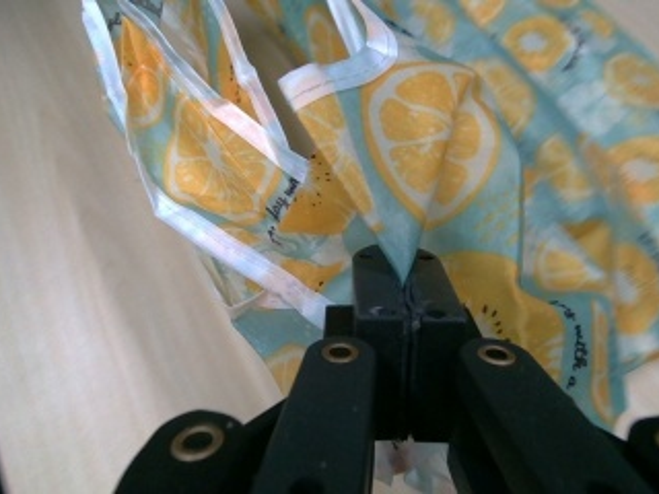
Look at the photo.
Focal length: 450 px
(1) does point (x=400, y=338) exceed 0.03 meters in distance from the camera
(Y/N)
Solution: Y
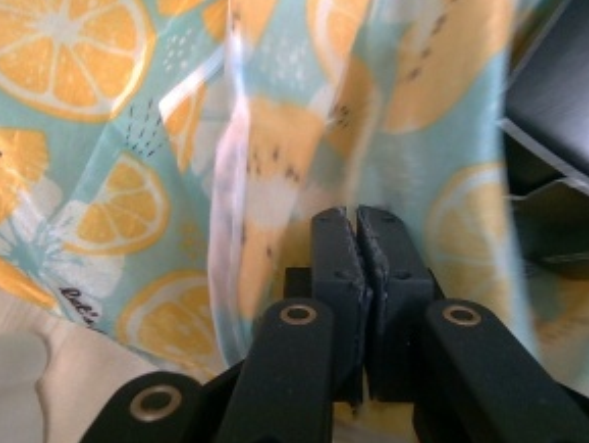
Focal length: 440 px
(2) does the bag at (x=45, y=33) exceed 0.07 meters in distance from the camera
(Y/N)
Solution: Y
